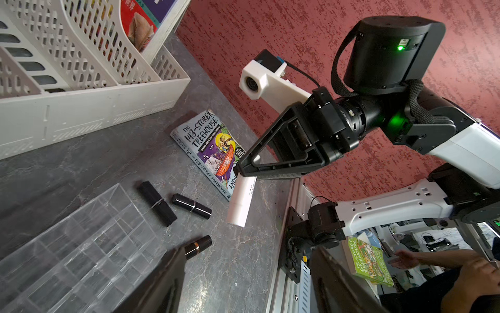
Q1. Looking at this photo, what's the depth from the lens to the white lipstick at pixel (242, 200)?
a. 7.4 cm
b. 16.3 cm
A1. b

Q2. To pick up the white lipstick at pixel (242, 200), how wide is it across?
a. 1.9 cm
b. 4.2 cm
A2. a

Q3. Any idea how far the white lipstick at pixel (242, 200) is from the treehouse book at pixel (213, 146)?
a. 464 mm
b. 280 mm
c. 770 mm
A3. b

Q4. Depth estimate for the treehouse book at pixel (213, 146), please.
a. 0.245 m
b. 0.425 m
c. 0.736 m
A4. b

